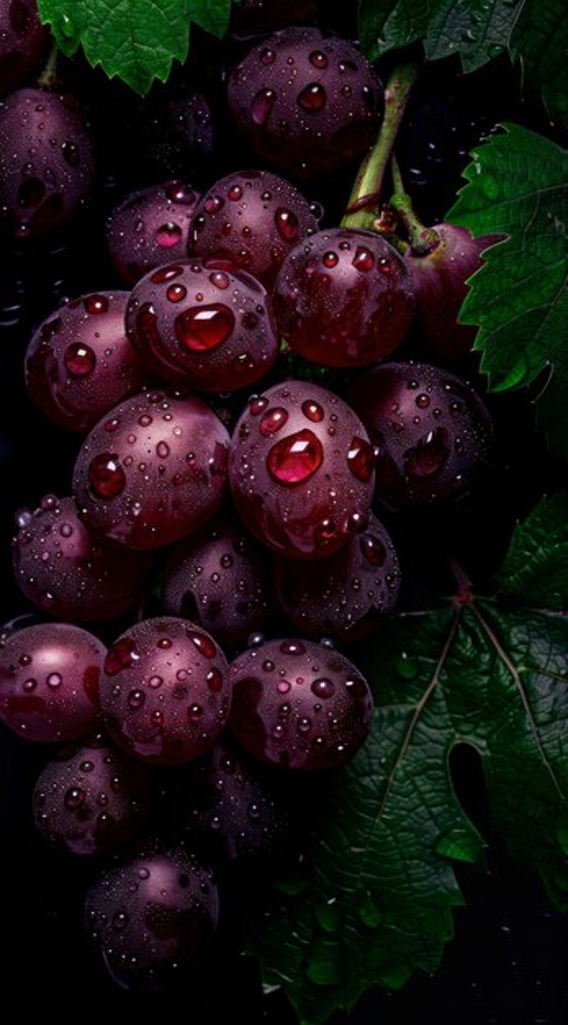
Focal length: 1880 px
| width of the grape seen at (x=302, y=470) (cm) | 2.0 |
